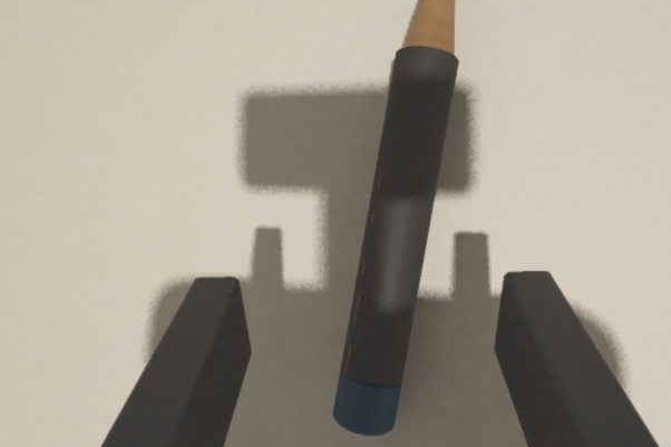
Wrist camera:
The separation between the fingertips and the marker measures 3.2 centimeters.
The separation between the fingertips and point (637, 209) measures 6.9 centimeters.
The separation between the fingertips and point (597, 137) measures 7.1 centimeters.
